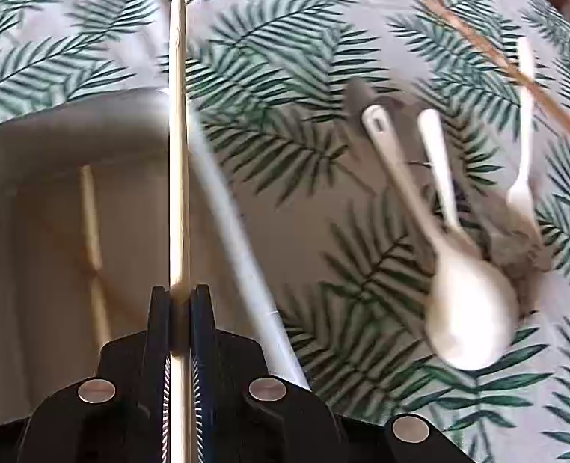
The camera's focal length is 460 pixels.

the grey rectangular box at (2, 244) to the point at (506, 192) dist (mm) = 324
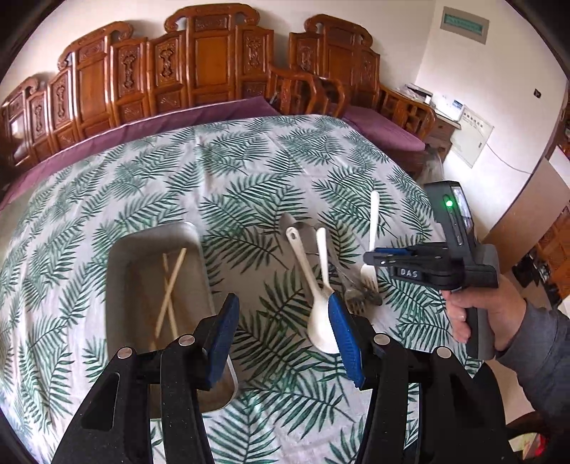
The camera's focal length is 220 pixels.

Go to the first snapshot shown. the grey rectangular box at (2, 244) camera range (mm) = 210
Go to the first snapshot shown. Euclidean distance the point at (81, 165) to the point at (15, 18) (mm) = 201
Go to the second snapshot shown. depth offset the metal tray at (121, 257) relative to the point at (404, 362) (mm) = 157
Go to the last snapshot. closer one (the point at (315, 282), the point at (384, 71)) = point at (315, 282)
